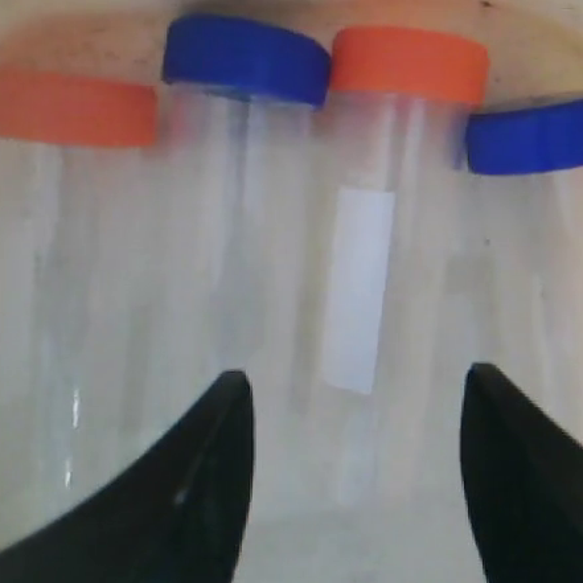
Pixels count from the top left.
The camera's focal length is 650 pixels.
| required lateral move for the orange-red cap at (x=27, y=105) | left |
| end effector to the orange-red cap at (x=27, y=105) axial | 29mm |
